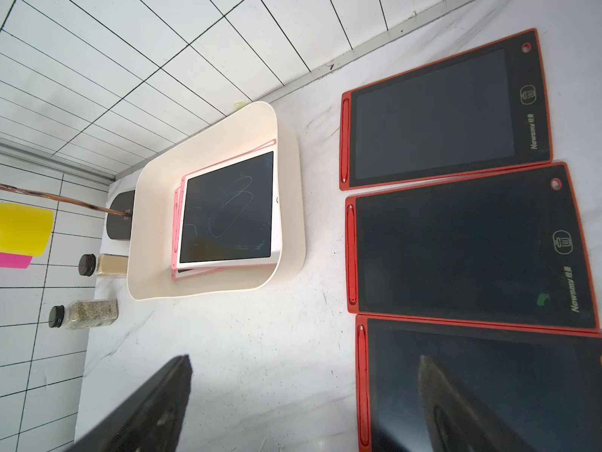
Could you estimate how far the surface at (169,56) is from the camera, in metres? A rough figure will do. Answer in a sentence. The surface at (169,56) lies at roughly 0.42 metres from the camera.
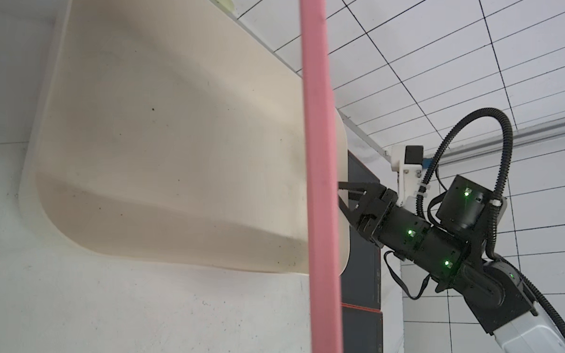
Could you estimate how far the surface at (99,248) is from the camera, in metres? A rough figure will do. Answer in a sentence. The surface at (99,248) lies at roughly 0.29 metres from the camera.
